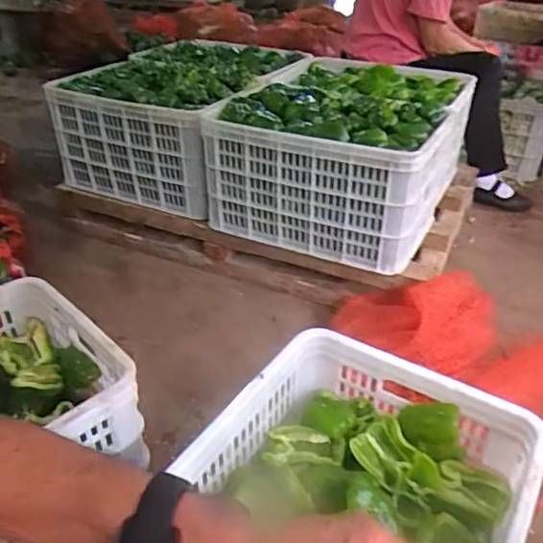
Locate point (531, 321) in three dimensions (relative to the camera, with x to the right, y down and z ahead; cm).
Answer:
(61.0, 11.8, 129.7)

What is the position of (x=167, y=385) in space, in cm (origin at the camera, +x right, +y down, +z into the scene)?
(-20.9, 22.9, 110.9)

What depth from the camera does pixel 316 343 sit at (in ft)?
2.667

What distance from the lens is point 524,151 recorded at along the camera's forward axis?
1868 millimetres

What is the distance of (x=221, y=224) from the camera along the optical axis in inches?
51.15

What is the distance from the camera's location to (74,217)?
1.490 m

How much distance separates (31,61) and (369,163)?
200.3 centimetres

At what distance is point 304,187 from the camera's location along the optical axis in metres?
1.154

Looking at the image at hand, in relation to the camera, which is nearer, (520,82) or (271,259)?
(271,259)

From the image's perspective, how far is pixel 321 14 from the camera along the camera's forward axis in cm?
218.2

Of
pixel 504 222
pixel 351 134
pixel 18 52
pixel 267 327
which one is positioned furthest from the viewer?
pixel 18 52

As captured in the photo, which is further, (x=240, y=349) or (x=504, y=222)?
(x=504, y=222)

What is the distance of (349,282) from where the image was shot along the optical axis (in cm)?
127.5

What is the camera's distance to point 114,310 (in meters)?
1.310

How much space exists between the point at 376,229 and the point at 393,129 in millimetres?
217

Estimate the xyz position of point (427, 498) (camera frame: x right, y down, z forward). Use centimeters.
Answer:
(19.4, 28.3, 68.8)

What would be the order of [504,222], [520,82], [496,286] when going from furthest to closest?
[520,82] > [504,222] > [496,286]

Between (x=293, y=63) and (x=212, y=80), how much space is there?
305 mm

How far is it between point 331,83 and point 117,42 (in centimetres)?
133.0

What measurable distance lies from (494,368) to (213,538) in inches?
36.60

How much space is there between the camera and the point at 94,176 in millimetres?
1405

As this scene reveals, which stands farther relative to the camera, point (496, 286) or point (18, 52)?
point (18, 52)

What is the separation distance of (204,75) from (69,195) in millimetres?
491
